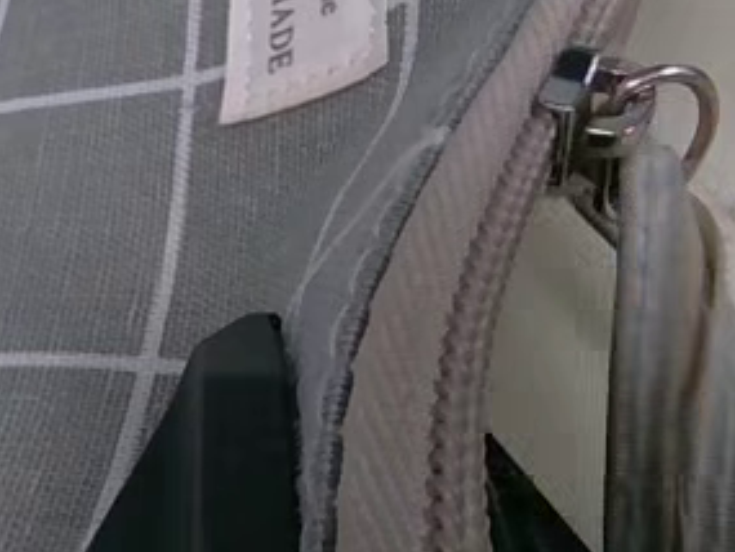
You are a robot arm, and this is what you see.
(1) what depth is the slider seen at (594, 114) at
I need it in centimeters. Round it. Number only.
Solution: 8
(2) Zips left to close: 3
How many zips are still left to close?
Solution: There are 3 zips left to close.
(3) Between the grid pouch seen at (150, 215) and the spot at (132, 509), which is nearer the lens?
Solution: spot at (132, 509)
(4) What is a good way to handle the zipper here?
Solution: Hold the fabric steady and pull the slider gently along the line of the teeth, keeping loose cloth out of the way.
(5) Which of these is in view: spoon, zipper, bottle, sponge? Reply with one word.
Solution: Zipper
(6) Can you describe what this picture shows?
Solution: It is a close-up of a grey fabric item with a pattern of white lines and a zipper running along its edge. A metal zipper slider with a ring and a long pull is at the upper right, and a pale stitched label is at the top. Dark gripper fingertips reach in from the bottom.
